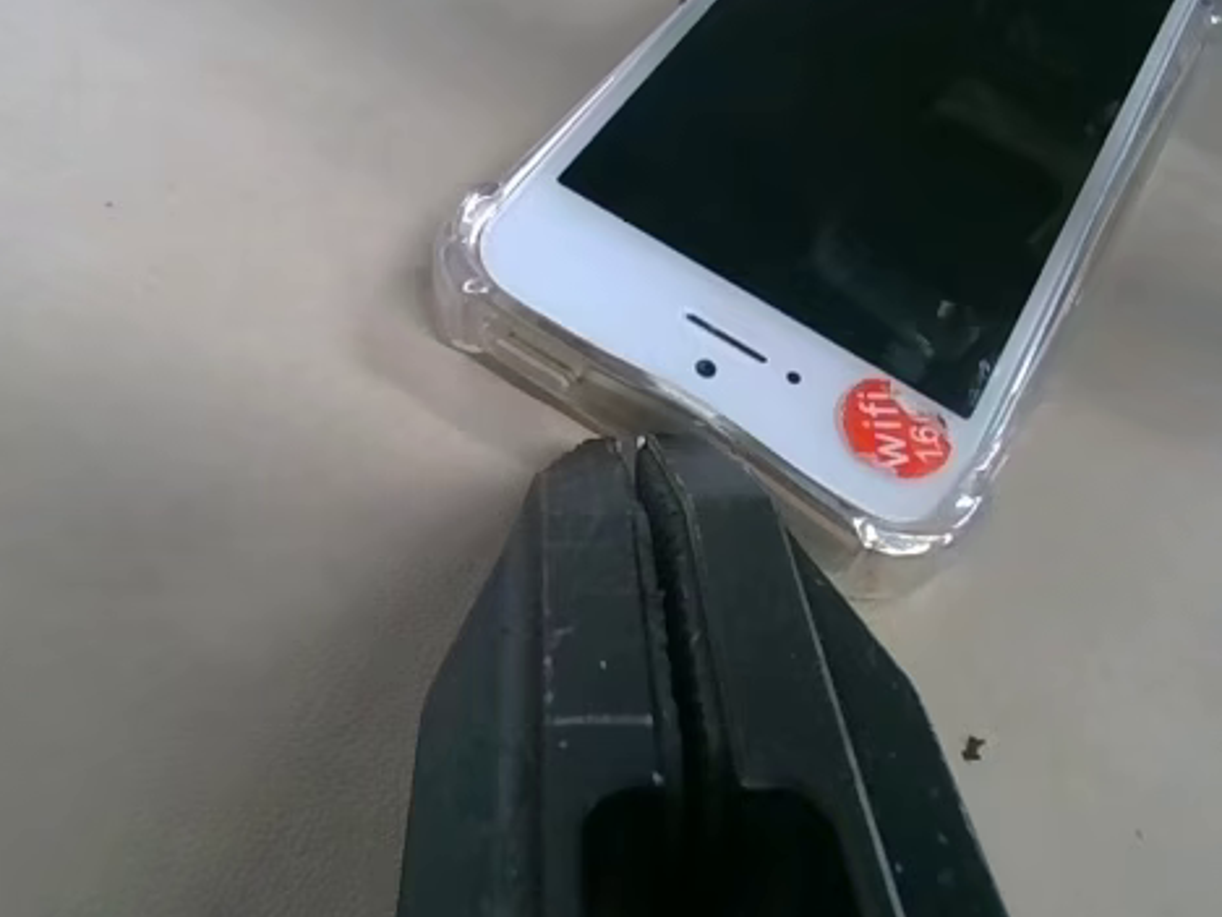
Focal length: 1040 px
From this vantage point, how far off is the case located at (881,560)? 9.9 cm
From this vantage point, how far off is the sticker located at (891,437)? 10.3 cm
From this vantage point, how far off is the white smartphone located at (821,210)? 11.7 cm
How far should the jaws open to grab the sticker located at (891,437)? 1.2 cm
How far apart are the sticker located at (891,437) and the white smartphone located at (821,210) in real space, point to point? 2.9 cm
